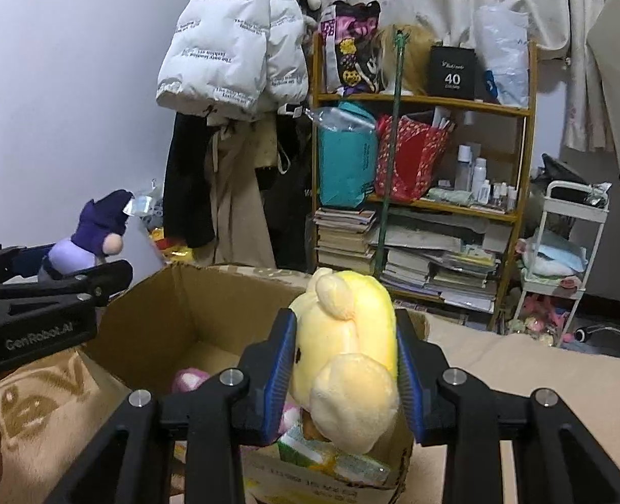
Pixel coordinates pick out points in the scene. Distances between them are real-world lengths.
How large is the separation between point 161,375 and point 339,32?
0.95 metres

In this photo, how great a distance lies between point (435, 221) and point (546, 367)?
2.410 feet

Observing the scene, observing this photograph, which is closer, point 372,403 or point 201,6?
point 372,403

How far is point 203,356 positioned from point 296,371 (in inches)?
9.98

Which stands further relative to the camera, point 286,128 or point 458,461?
point 286,128

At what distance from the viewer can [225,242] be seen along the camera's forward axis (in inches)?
44.19

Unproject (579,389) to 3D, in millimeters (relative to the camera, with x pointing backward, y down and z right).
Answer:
(-235, 167, 305)

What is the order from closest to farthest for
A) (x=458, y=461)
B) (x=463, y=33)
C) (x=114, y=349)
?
(x=458, y=461), (x=114, y=349), (x=463, y=33)

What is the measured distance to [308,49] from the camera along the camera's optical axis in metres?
0.86

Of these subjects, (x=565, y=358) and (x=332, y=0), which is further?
(x=332, y=0)

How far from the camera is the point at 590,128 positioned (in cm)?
64.6

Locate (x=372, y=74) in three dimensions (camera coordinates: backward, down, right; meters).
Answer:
(-0.881, -0.573, 0.191)

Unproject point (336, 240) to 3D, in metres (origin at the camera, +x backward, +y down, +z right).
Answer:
(-1.066, -0.038, 0.089)

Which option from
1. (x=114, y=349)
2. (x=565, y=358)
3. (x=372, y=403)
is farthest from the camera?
(x=565, y=358)

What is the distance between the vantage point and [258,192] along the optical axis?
1.05 metres

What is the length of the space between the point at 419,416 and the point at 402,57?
0.97 m

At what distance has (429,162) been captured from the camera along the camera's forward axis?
868 mm

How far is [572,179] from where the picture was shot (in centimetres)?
55.5

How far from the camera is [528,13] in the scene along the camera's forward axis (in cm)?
59.2

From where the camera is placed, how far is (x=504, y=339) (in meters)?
0.34

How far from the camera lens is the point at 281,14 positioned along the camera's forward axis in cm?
74.3

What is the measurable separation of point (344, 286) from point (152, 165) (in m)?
1.21

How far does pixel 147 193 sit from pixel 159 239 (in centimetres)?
18.9
